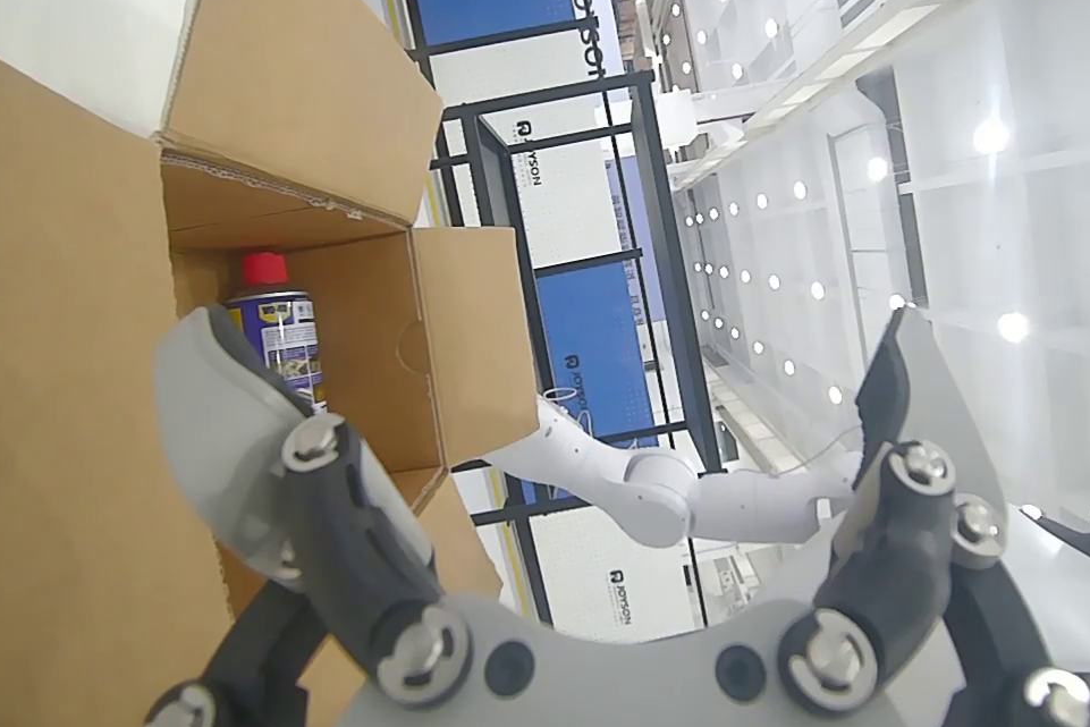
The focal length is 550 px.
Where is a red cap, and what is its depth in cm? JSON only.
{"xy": [256, 267], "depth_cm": 43.2}
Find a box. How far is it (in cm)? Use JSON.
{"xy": [81, 591], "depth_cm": 12.8}
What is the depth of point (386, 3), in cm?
300.8
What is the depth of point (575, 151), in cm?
331.3
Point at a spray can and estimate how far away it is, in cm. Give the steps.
Pixel: (272, 313)
Endpoints: (242, 263), (322, 386)
Span in pixels = sqrt((322 - 242)^2 + (386 - 263)^2) = 147 px
True span ≈ 12.2 cm
Distance = focal length * true span / span in pixels = 550 * 12.2 / 147 = 45.6 cm
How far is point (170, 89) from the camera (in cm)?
20.2
